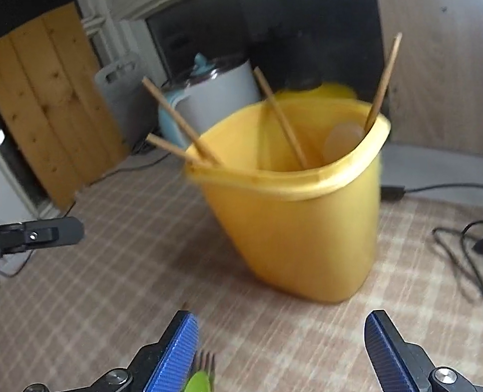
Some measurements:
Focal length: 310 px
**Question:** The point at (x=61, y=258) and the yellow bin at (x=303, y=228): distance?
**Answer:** ~18.3 inches.

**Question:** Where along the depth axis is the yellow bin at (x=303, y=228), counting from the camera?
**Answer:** ~7.8 inches.

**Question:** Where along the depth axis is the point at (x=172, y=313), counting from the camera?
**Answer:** ~11.9 inches.

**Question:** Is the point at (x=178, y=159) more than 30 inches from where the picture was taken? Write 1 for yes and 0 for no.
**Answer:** 0

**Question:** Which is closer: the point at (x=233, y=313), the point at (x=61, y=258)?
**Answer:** The point at (x=233, y=313).

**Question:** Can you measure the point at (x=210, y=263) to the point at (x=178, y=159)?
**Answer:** ~13.0 inches.

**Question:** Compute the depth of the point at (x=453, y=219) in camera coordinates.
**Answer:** ~10.8 inches.

